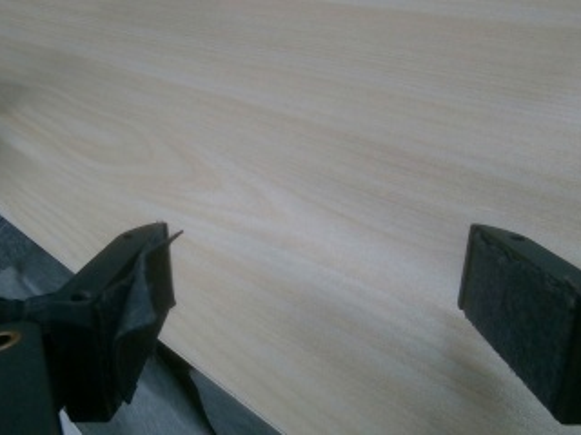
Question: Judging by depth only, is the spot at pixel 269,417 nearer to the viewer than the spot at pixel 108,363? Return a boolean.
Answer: False

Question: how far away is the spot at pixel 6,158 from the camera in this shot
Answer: 0.225 m.

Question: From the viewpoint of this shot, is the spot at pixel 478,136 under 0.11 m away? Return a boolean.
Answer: False

